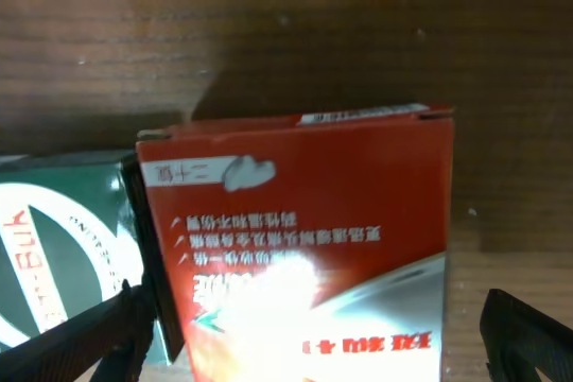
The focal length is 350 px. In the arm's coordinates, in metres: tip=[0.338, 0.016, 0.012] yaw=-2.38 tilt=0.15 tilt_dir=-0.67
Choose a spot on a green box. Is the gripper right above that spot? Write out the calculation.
Green box: at (44, 255)
Where the gripper would land: (315, 316)
Error right in the image ≈ -0.073 m
Error up in the image ≈ 0.017 m
Image right, in the arm's axes = (cos(yaw), sin(yaw)) = (cos(-2.38), sin(-2.38)) = (-0.724, -0.690)
Image up, in the arm's axes = (-sin(yaw), cos(yaw)) = (0.690, -0.724)
Move = error right × image right + error up × image up = -0.073 × (-0.724, -0.690) + 0.017 × (0.690, -0.724) = (0.065, 0.038) m
New position = tip + move = (0.338, 0.016) + (0.065, 0.038) = (0.403, 0.054) m
Length of the move = √(0.065² + 0.038²) = 0.075 m
Lined up (within 0.02 m)? 0.075 ≥ 0.02, so no
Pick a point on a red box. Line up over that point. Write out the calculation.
Red box: at (310, 244)
Where the gripper would land: (315, 316)
Error right in the image ≈ -0.001 m
Error up in the image ≈ 0.025 m
Image right, in the arm's axes = (cos(yaw), sin(yaw)) = (cos(-2.38), sin(-2.38)) = (-0.724, -0.690)
Image up, in the arm's axes = (-sin(yaw), cos(yaw)) = (0.690, -0.724)
Move = error right × image right + error up × image up = -0.001 × (-0.724, -0.690) + 0.025 × (0.690, -0.724) = (0.018, -0.017) m
New position = tip + move = (0.338, 0.016) + (0.018, -0.017) = (0.356, -0.001) m
Length of the move = √(0.018² + (-0.017)²) = 0.025 m
Lined up before the move (within 0.02 m)? 0.025 ≥ 0.02, so no
